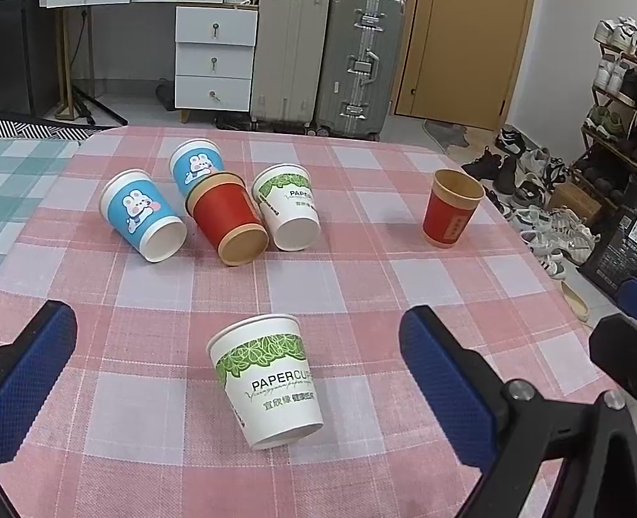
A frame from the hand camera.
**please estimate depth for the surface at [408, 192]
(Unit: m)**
Around 0.624 meters

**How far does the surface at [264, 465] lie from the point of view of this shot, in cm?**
Around 26.3 centimeters

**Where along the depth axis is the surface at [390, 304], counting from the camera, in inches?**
Around 16.6 inches

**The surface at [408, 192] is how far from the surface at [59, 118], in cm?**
Around 190.9 centimeters

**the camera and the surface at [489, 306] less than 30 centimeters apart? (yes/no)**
No

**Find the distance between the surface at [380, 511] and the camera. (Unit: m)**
Around 0.249 meters

